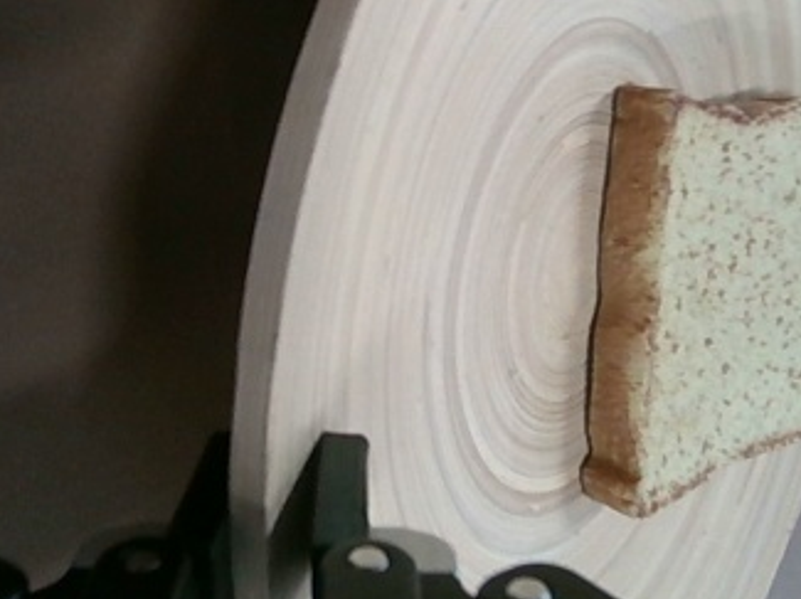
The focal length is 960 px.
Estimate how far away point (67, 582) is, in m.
0.119
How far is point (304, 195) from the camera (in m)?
0.129
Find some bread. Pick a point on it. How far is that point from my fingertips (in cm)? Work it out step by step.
Where the fingertips would meet: pixel (280, 527), depth ~ 16.4 cm
Bread: pixel (757, 210), depth ~ 27.5 cm
Forward = object depth - fingertip depth = 27.5 - 16.4 = 11.1 cm
Right of the fingertips ~ 13.1 cm
Down from the fingertips ~ -4.9 cm
Total distance = sqrt(forward**2 + right**2 + down**2) = sqrt(11.1**2 + 13.1**2 + (-4.9)**2) = 17.9 cm
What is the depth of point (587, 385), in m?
0.264
